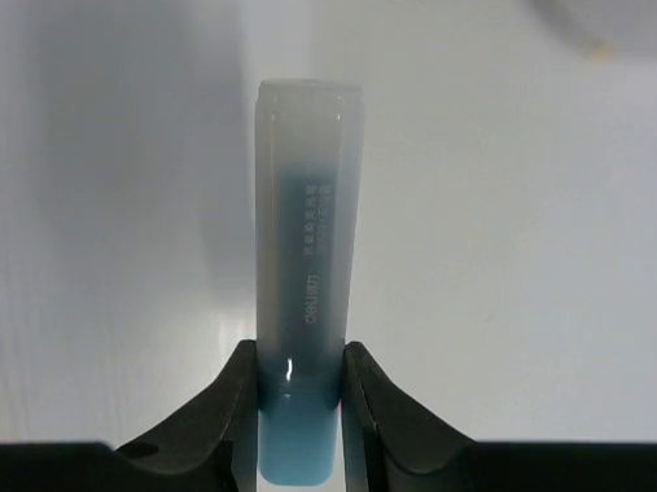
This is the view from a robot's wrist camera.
Which one is deeper in the image, the spot at (x=638, y=422) or the spot at (x=158, y=91)?
A. the spot at (x=638, y=422)
B. the spot at (x=158, y=91)
A
What is the depth value of the spot at (x=495, y=347)?
A. 29.0 cm
B. 49.4 cm
C. 84.0 cm
D. 143.0 cm
A
Please determine whether the spot at (x=481, y=464) is closer to the camera than the spot at (x=564, y=320).
A. Yes
B. No
A
How far away from the viewer does the spot at (x=454, y=207) sit?
A. 19.0 cm
B. 27.1 cm
B
